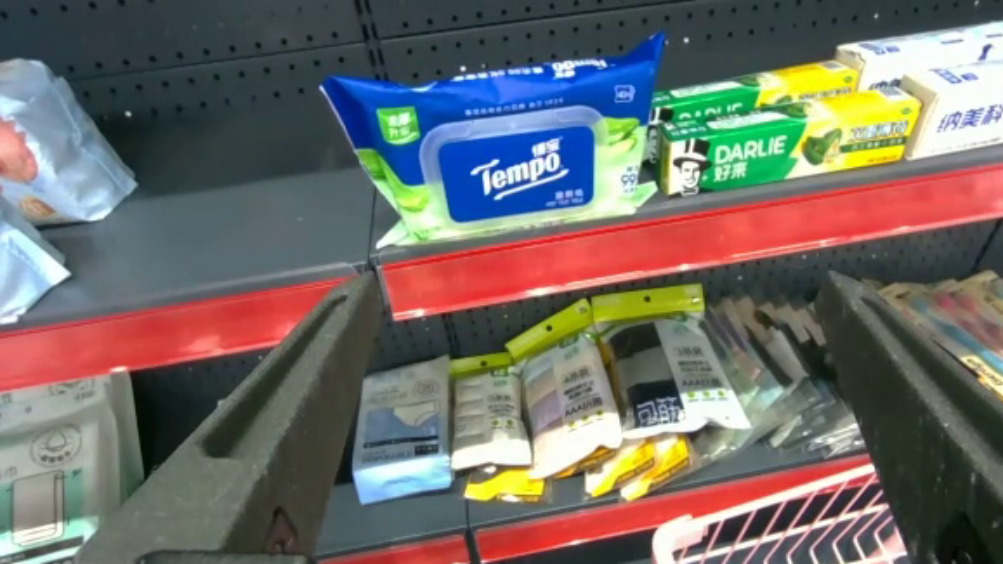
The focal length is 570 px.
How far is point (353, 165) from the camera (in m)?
0.496
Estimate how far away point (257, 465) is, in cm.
8.1
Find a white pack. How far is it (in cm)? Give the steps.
Location: (65, 179)
Endpoints: (66, 84), (66, 221)
Size in the image = 221 - 84 = 137 px
True size ≈ 10.3 cm
Distance = focal length * true size / size in the image = 570 * 10.3 / 137 = 42.9 cm
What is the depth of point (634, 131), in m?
0.352
